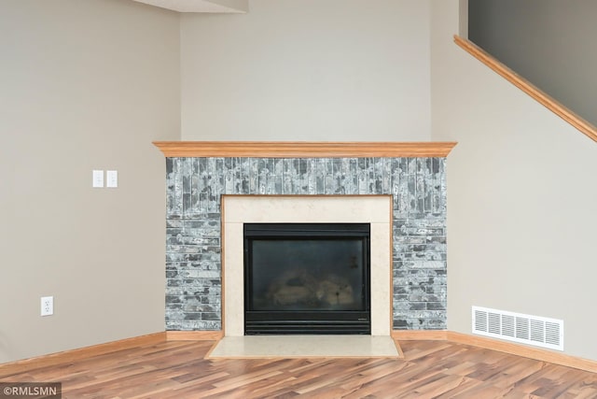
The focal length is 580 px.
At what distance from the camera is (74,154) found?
12.2 ft

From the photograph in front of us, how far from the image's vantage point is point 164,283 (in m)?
4.21

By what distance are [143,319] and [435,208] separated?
2229 millimetres

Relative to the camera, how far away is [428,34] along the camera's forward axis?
4238 mm

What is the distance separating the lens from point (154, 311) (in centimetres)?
415

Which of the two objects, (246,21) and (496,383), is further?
(246,21)

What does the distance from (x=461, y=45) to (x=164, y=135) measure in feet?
7.24

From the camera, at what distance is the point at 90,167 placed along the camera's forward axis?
3.80 meters

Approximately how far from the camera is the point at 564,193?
348cm

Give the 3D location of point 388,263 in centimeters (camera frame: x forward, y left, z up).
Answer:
(424, -66, -47)

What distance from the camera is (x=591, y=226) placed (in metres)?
3.36

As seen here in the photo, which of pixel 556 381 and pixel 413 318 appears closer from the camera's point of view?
pixel 556 381

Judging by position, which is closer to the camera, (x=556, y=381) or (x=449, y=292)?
(x=556, y=381)

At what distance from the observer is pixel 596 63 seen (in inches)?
171

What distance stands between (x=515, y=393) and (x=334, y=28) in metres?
2.74

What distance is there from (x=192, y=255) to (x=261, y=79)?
1.39 meters

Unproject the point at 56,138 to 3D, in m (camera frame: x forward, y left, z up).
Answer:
(3.63, 1.52, 0.38)

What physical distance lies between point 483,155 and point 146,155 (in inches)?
92.3

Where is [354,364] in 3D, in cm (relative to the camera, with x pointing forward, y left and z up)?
(354, -34, -101)

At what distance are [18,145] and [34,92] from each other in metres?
0.34

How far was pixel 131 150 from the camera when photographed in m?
4.02
